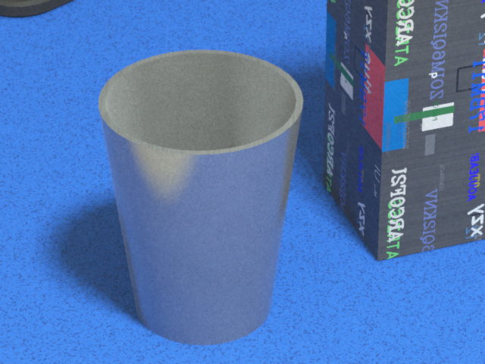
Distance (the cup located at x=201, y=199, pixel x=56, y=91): 25.7 cm.
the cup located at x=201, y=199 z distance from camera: 87.8 cm.
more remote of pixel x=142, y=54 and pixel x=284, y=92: Pixel x=142, y=54.
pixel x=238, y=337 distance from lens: 93.5 cm.
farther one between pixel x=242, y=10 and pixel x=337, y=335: Pixel x=242, y=10.
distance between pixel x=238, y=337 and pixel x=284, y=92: 11.0 cm.
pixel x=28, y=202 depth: 102.7 cm.
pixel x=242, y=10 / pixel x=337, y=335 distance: 30.3 cm.
